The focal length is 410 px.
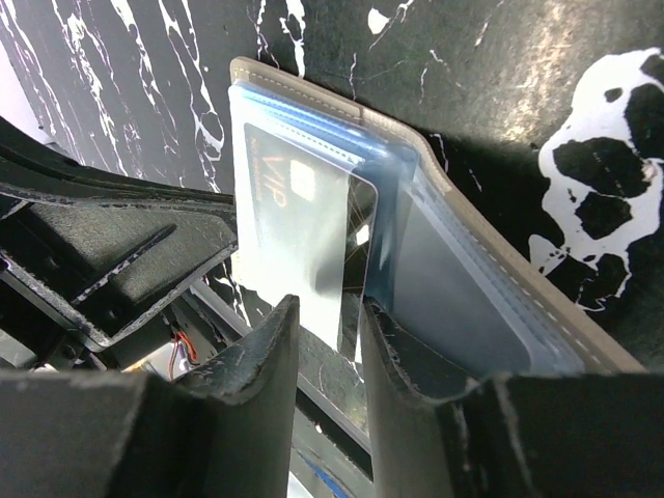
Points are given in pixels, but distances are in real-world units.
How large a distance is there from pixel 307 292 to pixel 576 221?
0.094m

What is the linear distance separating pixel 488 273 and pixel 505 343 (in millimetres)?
17

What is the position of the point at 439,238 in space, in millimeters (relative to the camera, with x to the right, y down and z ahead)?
(26, -4, 101)

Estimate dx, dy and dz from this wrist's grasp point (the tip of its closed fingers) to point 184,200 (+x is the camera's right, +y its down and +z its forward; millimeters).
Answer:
(-60, -41, 16)

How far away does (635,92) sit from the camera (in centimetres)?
7.1

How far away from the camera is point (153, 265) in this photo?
17.1cm

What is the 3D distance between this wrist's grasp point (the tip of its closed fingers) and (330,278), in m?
0.014

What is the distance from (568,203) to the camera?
0.290 feet

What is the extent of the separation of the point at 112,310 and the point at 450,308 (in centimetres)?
13.8

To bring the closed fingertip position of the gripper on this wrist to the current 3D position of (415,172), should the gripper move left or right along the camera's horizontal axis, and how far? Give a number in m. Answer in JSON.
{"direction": "right", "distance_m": 0.022}

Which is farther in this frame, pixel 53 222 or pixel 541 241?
pixel 53 222

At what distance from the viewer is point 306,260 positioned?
0.145m

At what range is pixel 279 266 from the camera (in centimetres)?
15.9

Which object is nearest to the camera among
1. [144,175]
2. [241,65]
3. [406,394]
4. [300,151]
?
[406,394]

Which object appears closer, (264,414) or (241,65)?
(264,414)

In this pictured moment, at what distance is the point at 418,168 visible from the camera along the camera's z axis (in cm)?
10.5

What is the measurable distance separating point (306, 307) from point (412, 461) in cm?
10.2

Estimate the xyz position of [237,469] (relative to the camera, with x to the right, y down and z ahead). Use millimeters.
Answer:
(-15, 33, 61)

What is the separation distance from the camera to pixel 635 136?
74mm

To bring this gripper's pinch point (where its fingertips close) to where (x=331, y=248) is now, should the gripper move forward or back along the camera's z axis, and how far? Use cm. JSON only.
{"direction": "back", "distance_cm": 1.8}

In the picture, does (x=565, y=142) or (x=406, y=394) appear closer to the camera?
(x=406, y=394)

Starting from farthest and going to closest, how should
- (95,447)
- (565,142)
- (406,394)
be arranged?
1. (565,142)
2. (406,394)
3. (95,447)

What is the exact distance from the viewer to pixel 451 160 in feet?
0.342

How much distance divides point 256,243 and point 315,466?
0.214 metres

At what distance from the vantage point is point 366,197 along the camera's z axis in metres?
0.112

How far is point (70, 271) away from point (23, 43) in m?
0.313

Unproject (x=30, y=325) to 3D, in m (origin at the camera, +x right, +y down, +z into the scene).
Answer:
(-0.116, 0.027, 0.152)
